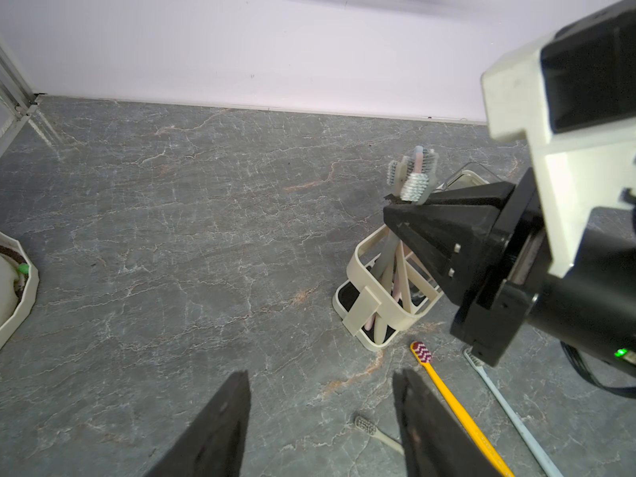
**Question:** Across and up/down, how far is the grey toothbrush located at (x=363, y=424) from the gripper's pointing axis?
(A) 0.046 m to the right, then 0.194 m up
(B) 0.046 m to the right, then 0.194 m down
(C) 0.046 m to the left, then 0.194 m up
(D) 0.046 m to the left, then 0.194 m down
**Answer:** (B) 0.046 m to the right, then 0.194 m down

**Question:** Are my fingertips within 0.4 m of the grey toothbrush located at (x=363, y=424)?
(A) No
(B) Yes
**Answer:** (B) Yes

